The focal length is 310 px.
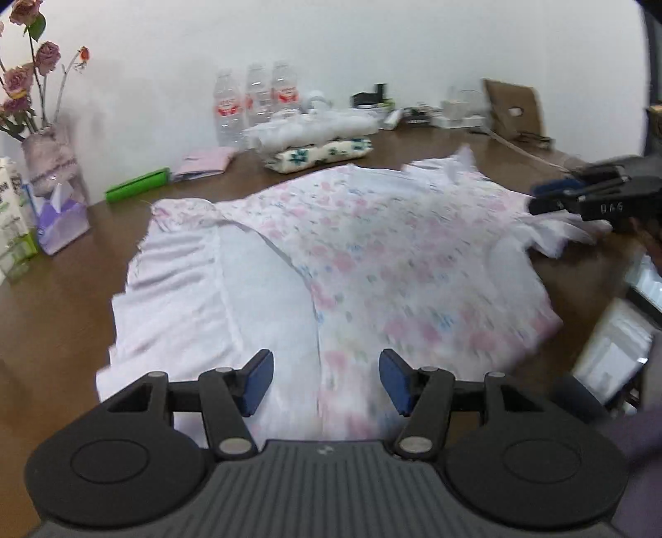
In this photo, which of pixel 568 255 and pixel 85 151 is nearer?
pixel 568 255

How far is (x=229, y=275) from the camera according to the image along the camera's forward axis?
0.260m

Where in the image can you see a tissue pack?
(62, 211)

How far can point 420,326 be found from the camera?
0.644ft

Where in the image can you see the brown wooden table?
(50,323)

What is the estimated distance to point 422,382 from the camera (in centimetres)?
9.8

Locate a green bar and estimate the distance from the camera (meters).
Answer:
(136, 184), 0.549 meters

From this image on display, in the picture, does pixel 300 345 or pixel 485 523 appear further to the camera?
pixel 300 345

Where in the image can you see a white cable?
(521, 150)

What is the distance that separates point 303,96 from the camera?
0.690 m

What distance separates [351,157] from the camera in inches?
20.59

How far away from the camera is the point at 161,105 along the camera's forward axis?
571 millimetres

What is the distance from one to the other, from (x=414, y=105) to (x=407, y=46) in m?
0.201

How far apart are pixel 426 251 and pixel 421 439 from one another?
0.741ft

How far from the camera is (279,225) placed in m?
0.325

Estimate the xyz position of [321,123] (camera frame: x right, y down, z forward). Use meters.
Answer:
(-0.009, -0.263, 0.466)

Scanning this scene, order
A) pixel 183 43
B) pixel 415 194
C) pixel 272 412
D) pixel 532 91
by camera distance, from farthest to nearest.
pixel 532 91 → pixel 183 43 → pixel 415 194 → pixel 272 412

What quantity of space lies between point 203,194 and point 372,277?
0.361m

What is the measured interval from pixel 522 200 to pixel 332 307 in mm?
312

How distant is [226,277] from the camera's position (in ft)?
0.844

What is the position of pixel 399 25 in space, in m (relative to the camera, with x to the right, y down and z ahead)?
(0.213, -0.761, 0.662)
